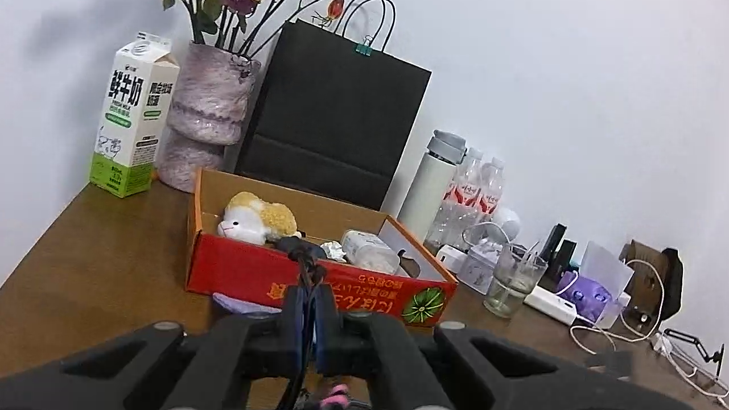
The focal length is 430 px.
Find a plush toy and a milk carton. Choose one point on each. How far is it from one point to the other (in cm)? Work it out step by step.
Plush toy: at (249, 218), depth ≈ 54.2 cm
Milk carton: at (144, 72), depth ≈ 51.8 cm
Offset in the image plane ≈ 23.8 cm
Depth offset = 54.2 - 51.8 = 2.4 cm
Distance = sqrt(offset in the image plane^2 + depth offset^2) = sqrt(23.8^2 + 2.4^2) = 23.9 cm
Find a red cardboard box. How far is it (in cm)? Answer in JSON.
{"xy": [239, 270], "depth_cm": 41.6}
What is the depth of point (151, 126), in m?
0.569
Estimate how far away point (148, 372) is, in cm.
7.0
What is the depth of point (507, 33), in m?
0.790
